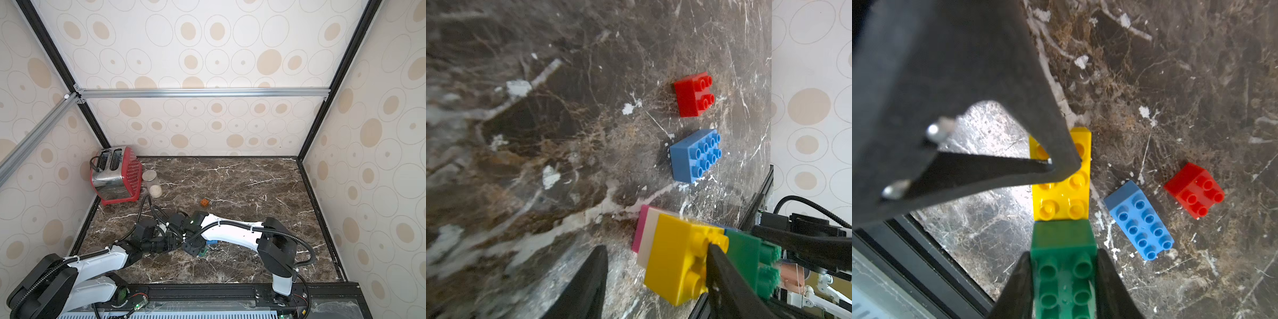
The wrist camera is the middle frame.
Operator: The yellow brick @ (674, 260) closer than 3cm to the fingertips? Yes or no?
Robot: yes
